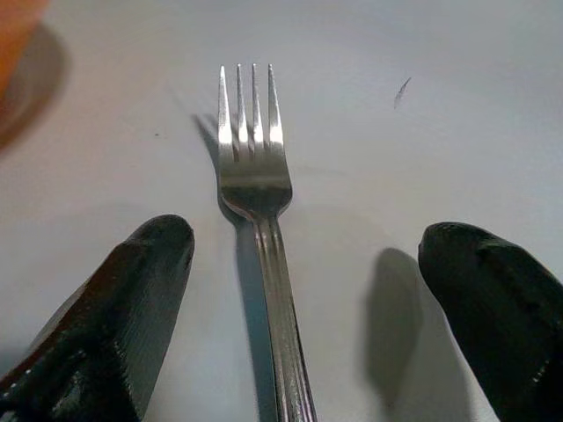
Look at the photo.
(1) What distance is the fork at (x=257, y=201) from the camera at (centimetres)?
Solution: 11.0 cm.
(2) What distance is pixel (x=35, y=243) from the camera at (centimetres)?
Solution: 10.5 cm.
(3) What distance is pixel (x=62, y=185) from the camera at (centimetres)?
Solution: 11.9 cm.
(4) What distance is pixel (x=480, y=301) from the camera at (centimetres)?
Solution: 7.4 cm.
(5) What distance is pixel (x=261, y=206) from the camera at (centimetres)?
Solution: 10.9 cm.
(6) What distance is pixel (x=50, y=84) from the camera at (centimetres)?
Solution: 14.4 cm.
